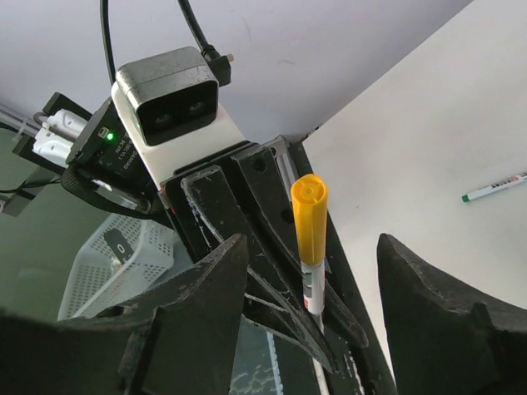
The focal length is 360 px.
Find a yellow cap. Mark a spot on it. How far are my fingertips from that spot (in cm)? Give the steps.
Where the fingertips would meet: pixel (312, 240), depth ~ 14.9 cm
Yellow cap: pixel (310, 195), depth ~ 12.3 cm
Forward = object depth - fingertip depth = 12.3 - 14.9 = -2.6 cm
Right of the fingertips ~ -0.1 cm
Down from the fingertips ~ -1.9 cm
Total distance = sqrt(forward**2 + right**2 + down**2) = sqrt((-2.6)**2 + (-0.1)**2 + (-1.9)**2) = 3.2 cm
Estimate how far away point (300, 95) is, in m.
0.75
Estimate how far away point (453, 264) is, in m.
0.43
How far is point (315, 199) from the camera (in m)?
0.12
